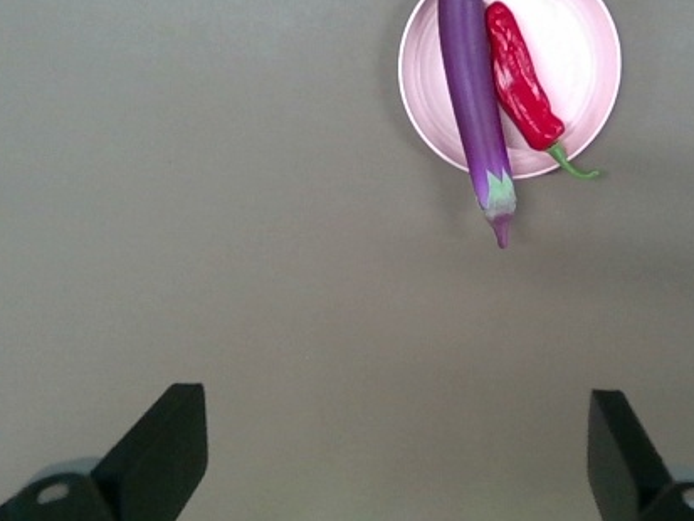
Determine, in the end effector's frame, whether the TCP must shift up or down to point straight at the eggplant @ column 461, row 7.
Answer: Move the gripper up.
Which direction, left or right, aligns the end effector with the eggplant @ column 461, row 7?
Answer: Easy: right.
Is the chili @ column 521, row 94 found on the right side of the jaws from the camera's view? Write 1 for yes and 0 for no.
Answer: 1
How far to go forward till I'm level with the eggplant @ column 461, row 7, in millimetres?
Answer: About 389 millimetres.
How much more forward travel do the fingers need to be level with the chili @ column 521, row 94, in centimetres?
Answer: That'd be 41 centimetres.
